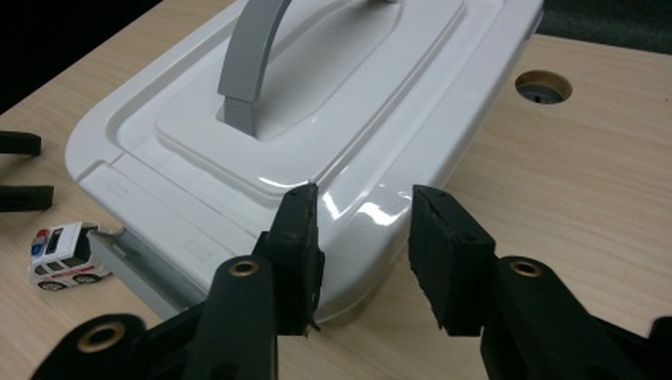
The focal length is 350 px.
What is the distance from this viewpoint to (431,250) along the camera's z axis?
0.08 m

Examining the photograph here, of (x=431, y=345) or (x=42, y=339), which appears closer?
(x=431, y=345)

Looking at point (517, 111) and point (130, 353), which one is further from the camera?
point (517, 111)

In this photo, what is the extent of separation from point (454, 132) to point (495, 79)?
42mm

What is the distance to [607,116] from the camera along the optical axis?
0.30m

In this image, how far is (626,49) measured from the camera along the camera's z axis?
0.34 meters

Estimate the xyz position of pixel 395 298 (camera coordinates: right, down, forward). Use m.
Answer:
(0.041, 0.074, 0.234)

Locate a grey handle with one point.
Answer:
(251, 60)

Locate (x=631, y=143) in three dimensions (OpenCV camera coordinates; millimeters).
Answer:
(243, -38, 280)

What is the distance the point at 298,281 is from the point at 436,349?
17.6 cm

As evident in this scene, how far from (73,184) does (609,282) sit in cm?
45.4

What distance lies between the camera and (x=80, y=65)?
0.46 meters

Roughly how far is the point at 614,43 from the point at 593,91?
133.2cm

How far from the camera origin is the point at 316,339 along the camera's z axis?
0.744ft

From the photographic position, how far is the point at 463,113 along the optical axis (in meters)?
0.15

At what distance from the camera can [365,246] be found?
0.12 metres

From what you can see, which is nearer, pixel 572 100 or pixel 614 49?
pixel 572 100

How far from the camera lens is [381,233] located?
12.1 cm
